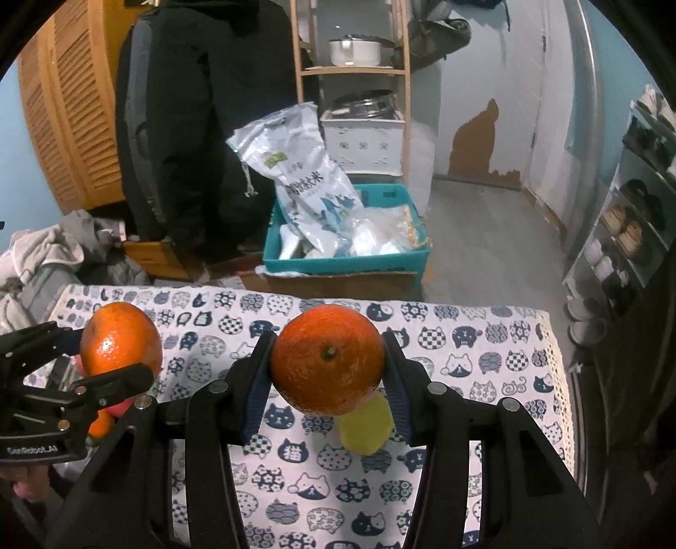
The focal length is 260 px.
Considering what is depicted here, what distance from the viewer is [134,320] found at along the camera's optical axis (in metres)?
0.127

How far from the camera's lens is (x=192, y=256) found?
0.938 meters

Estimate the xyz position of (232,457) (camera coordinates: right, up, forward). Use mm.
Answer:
(-122, -238, 260)

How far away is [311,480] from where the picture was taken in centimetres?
24.5

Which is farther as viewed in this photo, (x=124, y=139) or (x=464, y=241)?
(x=464, y=241)

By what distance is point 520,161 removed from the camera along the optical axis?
122.5 centimetres

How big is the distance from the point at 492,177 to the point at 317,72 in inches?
54.28

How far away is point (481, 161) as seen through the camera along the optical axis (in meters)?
1.315

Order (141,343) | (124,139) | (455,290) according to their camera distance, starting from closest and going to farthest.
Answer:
(141,343)
(124,139)
(455,290)

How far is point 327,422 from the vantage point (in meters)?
0.300

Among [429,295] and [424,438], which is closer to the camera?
[424,438]

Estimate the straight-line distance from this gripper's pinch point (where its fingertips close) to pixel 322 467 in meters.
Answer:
0.240

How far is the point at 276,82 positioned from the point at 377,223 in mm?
448

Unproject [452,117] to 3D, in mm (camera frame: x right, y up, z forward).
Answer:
(715, 887, 1162)

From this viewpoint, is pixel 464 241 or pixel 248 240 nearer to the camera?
pixel 248 240

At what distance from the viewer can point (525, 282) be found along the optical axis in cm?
85.7

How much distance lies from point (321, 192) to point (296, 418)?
18.49 inches

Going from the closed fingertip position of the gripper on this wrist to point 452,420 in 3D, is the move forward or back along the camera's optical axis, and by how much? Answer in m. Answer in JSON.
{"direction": "back", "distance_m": 0.070}

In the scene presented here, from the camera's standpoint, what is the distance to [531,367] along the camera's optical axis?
287 mm

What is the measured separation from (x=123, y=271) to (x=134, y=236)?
166mm

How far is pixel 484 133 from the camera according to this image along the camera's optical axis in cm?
117.5

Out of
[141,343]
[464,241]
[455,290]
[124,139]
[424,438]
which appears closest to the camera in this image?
[424,438]

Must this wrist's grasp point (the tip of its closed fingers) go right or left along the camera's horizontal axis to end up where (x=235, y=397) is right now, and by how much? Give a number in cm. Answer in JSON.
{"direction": "left", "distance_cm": 3.0}

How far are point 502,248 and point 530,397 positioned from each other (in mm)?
961

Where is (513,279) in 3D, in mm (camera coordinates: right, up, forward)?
(770, -24, 877)

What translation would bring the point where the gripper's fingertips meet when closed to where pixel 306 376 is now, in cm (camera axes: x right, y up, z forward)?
(-0.8, 0.1, -4.4)

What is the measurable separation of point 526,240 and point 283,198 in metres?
1.206
